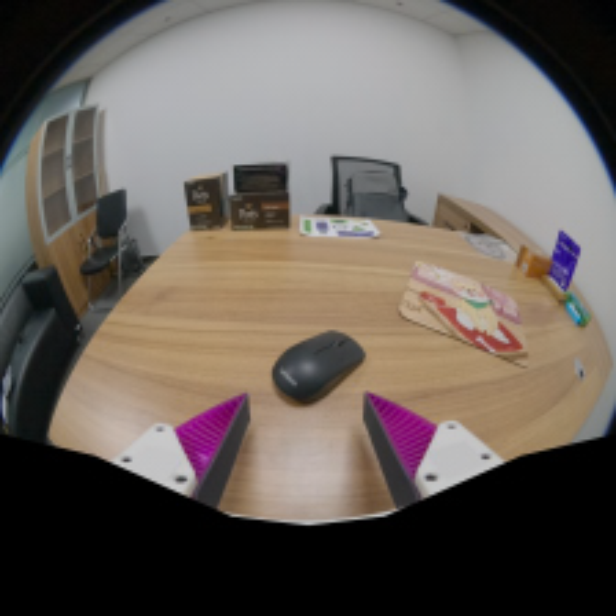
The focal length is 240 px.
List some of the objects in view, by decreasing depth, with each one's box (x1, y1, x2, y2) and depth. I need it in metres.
1. black office chair: [316, 157, 426, 226], 1.132 m
2. white printed paper: [300, 217, 380, 239], 0.589 m
3. black cardboard box: [228, 192, 292, 231], 0.540 m
4. black cardboard box: [184, 173, 228, 231], 0.524 m
5. black cardboard box: [234, 162, 289, 192], 0.504 m
6. cartoon mouse pad: [399, 261, 528, 366], 0.342 m
7. black computer mouse: [272, 330, 366, 402], 0.229 m

